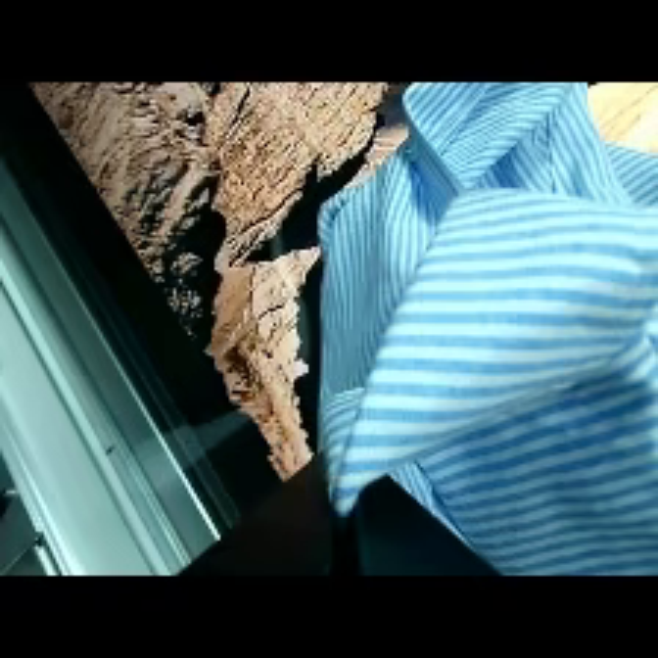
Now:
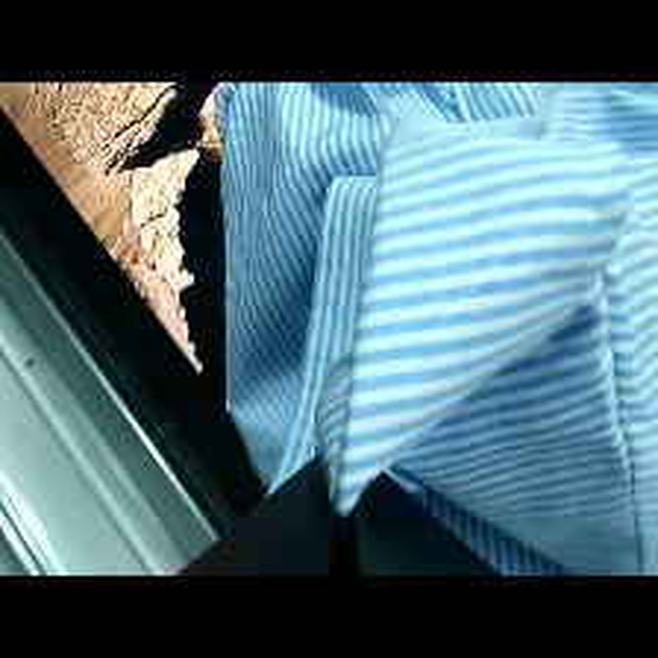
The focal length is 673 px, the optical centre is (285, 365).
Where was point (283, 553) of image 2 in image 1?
on the gripper
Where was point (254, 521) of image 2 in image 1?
on the gripper
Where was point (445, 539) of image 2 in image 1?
on the gripper
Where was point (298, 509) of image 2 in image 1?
on the gripper
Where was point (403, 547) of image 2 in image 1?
on the gripper
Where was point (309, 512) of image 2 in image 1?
on the gripper
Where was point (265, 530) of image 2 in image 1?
on the gripper
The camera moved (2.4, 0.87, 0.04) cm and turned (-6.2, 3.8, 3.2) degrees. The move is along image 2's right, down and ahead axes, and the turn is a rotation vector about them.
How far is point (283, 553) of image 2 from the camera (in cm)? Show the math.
Same point in image 1: it moves with the camera, so can't triangulate
Depth ≈ 11.0 cm
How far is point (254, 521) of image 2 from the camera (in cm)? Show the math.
Same point in image 1: it moves with the camera, so can't triangulate
Depth ≈ 12.1 cm
